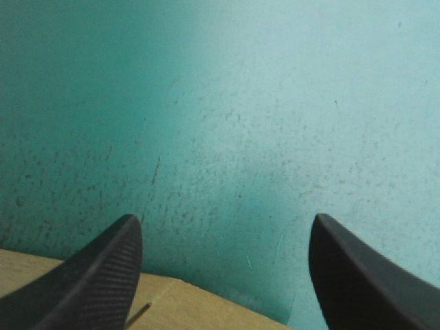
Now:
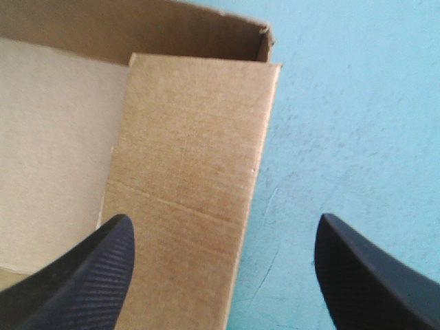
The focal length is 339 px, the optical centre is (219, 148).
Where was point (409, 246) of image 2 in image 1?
[432, 277]
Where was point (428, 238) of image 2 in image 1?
out of view
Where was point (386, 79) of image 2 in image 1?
[379, 106]
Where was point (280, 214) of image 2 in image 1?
[290, 262]
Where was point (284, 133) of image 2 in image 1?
[282, 179]
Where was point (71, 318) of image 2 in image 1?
on the gripper
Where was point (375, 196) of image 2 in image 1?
[387, 230]
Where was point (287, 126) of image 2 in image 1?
[283, 172]
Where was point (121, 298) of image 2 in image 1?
on the gripper
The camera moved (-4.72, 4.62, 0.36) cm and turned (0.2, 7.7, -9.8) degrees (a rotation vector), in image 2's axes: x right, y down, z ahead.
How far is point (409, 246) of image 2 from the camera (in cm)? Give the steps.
In image 1: (432, 277)
Lens distortion: small
With the camera's turn undone = (432, 277) rotated by (-0.2, -7.7, 9.8) degrees = (351, 298)
Disparity in x = 351 - 409 = -58 px
Pixels from centre = 351 - 219 = 132 px
Depth = (focal length * move right - pixels from centre * move ahead) / disparity = (339 * (-4.72) - 132 * 0.36) / (-58) = (-1600.08 - 47.52) / (-58) = -1647.6 / (-58) = 28.4 cm
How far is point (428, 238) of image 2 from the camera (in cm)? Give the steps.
In image 1: out of view, so can't triangulate
Depth by eye ≈ 29.0 cm
